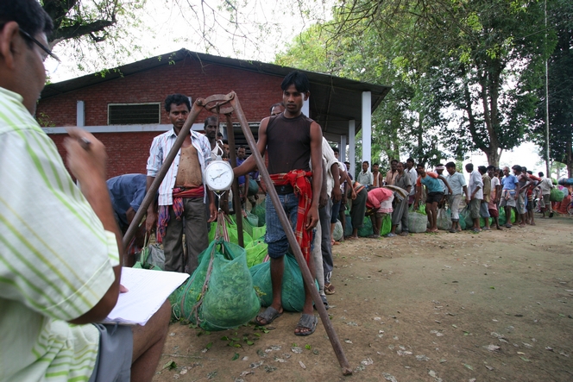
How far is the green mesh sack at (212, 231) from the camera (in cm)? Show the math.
Edges: (212, 222), (209, 243)
True span ≈ 28.2 cm
Span in pixels = √((212 - 209)² + (243 - 222)²) = 21 px
Focal length ≈ 350 px
Depth = focal length · true span / span in pixels = 350 · 28.2 / 21 = 470.0 cm
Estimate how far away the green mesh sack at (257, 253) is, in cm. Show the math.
Edges: (263, 238), (249, 268)
True span ≈ 36.2 cm
Span in pixels = √((263 - 249)² + (268 - 238)²) = 33 px
Depth = focal length · true span / span in pixels = 350 · 36.2 / 33 = 383.9 cm
